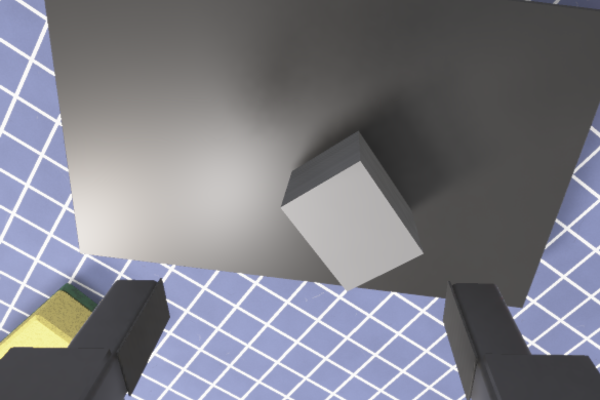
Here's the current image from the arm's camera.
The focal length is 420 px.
**Question:** You're looking through the wrist camera. How would you move to aim straight at the box at <293, 80> in centimetres? A rough figure will do.
**Answer:** 1 cm to the left; 5 cm up

**Question:** Next target the block at <351, 212>: what gripper-frame move gets the fingertips there in centimetres? A rough figure will do.
**Answer:** 1 cm to the right; 1 cm up; 4 cm forward

**Question:** I want to point straight at the point at <173, 63>. In my camera view, up or down?
**Answer:** up

**Question:** In this picture, how far from the camera is the box at <293, 80> in centimetres? A rough figure will do.
**Answer:** 18 cm

**Question:** how far left or right do the fingers have to go to be in line with the point at <240, 80>
Report lengths in centimetres. A rough figure will do.
**Answer:** 3 cm to the left

**Question:** Lateral offset, tool tip to the point at <173, 63> in centimetres? A rough figure will do.
**Answer:** 6 cm to the left

